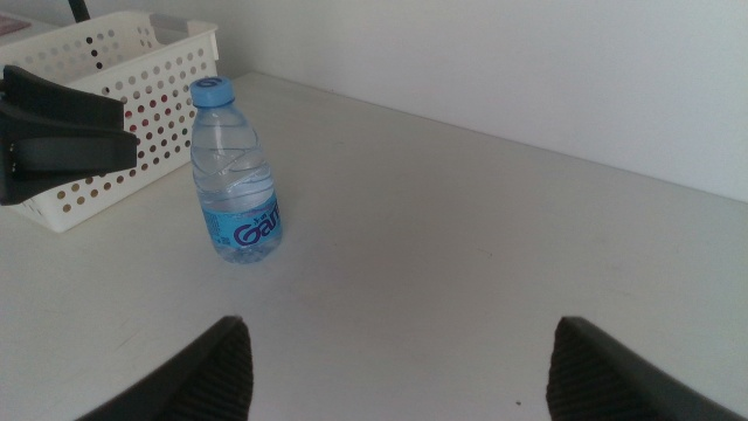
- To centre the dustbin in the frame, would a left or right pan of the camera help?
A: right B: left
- B
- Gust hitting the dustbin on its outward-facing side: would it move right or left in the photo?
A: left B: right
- B
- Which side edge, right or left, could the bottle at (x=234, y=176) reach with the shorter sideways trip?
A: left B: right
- A
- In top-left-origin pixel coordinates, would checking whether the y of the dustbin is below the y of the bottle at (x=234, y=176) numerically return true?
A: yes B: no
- A
